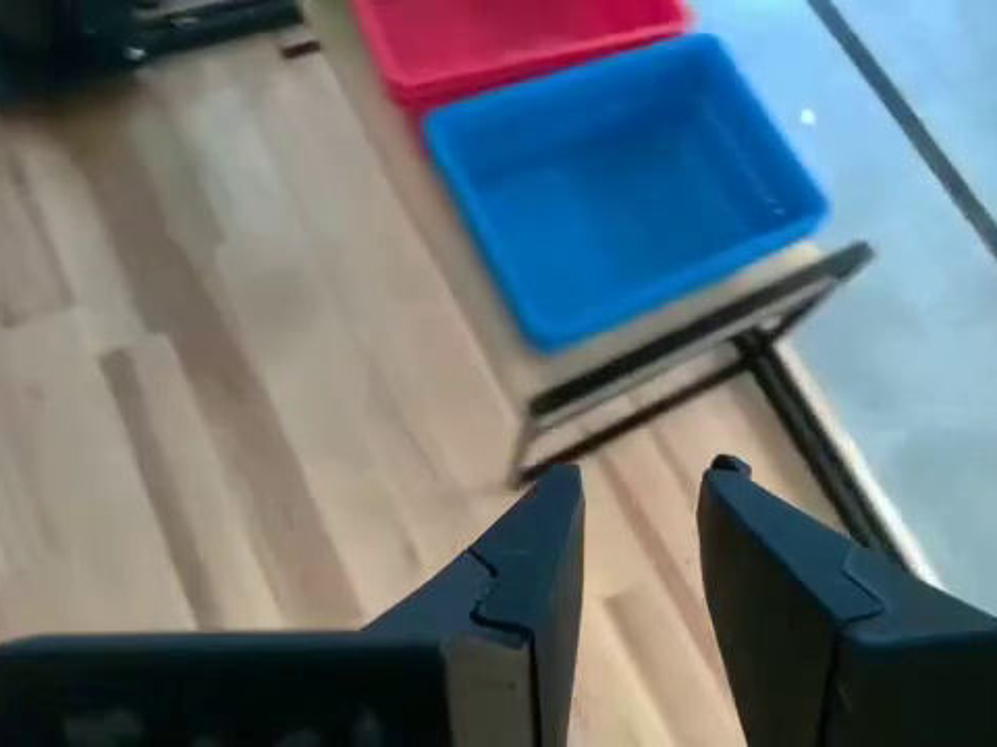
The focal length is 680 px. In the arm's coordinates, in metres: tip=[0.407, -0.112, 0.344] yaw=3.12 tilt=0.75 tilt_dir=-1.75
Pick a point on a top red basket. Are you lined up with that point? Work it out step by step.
Top red basket: pixel (455, 48)
Where the gripper would land if it went straight down: (523, 606)
Error right in the image ≈ -0.061 m
Error up in the image ≈ 0.303 m
Image right, in the arm's axes = (cos(yaw), sin(yaw)) = (cos(3.12), sin(3.12)) = (-1.000, 0.022)
Image up, in the arm's axes = (-sin(yaw), cos(yaw)) = (-0.022, -1.000)
Move = error right · image right + error up · image up = -0.061 · (-1.000, 0.022) + 0.303 · (-0.022, -1.000) = (0.054, -0.304) m
Target = tip + move = (0.407, -0.112) + (0.054, -0.304) = (0.461, -0.416) m
Length of the move = √(0.054² + (-0.304)²) = 0.309 m
Lined up (within 0.02 m)? 0.309 ≥ 0.02, so no
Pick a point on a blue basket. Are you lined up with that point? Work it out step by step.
Blue basket: pixel (632, 185)
Where the gripper would land if it went straight down: (523, 606)
Error right in the image ≈ 0.042 m
Error up in the image ≈ 0.212 m
Image right, in the arm's axes = (cos(yaw), sin(yaw)) = (cos(3.12), sin(3.12)) = (-1.000, 0.022)
Image up, in the arm's axes = (-sin(yaw), cos(yaw)) = (-0.022, -1.000)
Move = error right · image right + error up · image up = 0.042 · (-1.000, 0.022) + 0.212 · (-0.022, -1.000) = (-0.047, -0.211) m
Target = tip + move = (0.407, -0.112) + (-0.047, -0.211) = (0.360, -0.323) m
Length of the move = √((-0.047)² + (-0.211)²) = 0.216 m
Lined up (within 0.02 m)? 0.216 ≥ 0.02, so no
